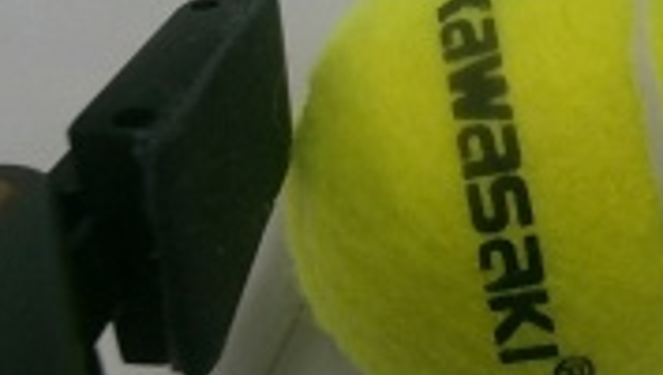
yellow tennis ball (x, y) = (548, 196)
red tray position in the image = Not visible
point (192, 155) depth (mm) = 83
